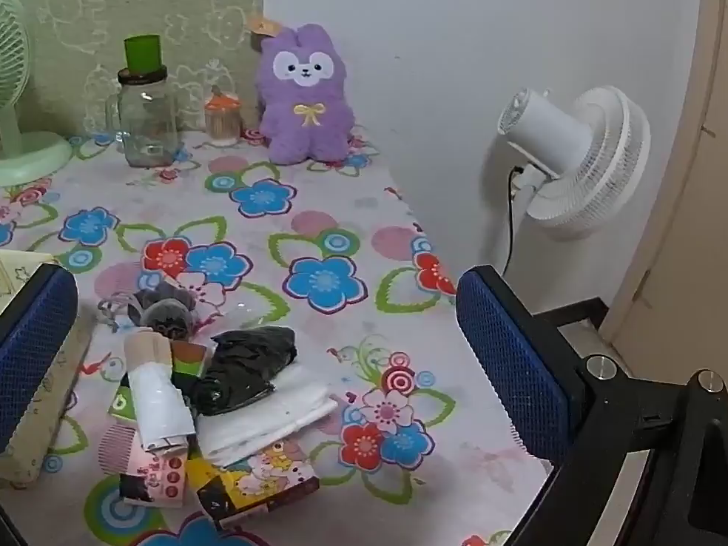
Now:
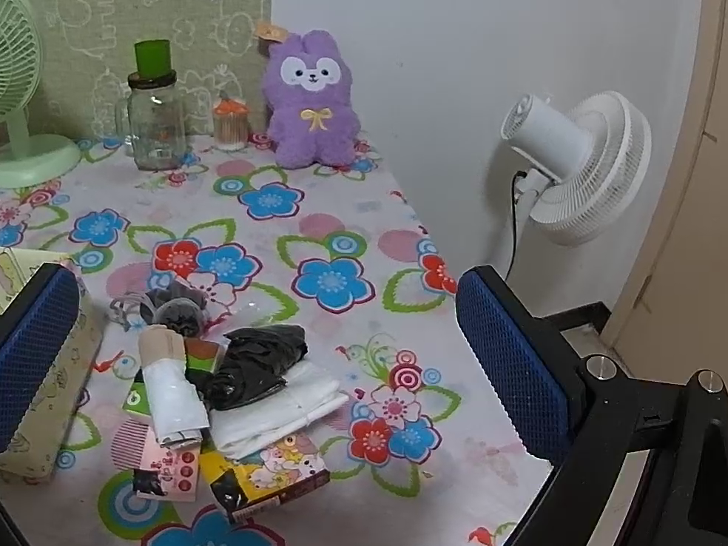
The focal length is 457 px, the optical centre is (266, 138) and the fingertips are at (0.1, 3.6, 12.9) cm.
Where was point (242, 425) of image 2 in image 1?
[229, 431]
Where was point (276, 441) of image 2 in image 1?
[264, 447]
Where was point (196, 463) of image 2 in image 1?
[183, 469]
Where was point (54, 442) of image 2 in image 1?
[41, 446]
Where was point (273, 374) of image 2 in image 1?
[261, 379]
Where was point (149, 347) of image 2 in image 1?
[135, 350]
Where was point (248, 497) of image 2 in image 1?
[236, 504]
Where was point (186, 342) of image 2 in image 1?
[173, 345]
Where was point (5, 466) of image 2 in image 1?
out of view
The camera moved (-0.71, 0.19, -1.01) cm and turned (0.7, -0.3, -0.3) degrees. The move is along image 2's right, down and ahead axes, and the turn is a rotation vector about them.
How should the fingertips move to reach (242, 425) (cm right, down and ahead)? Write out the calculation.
Match in image 1: (229, 431)
Lens distortion: too large to triangulate
Depth by eye ≈ 23.9 cm
Right of the camera ≈ -1.5 cm
Down from the camera ≈ 17.5 cm
Offset = (right, down, depth) − fingertips = (-1.5, 17.5, 23.9) − (0.1, 3.6, 12.9) = (-1.6, 13.9, 11.0) cm
Between the fingers? no
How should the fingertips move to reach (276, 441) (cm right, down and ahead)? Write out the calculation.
Match in image 1: (264, 447)
Lens distortion: too large to triangulate
Depth by eye ≈ 23.5 cm
Right of the camera ≈ 0.6 cm
Down from the camera ≈ 18.5 cm
Offset = (right, down, depth) − fingertips = (0.6, 18.5, 23.5) − (0.1, 3.6, 12.9) = (0.5, 14.9, 10.6) cm
Between the fingers? no
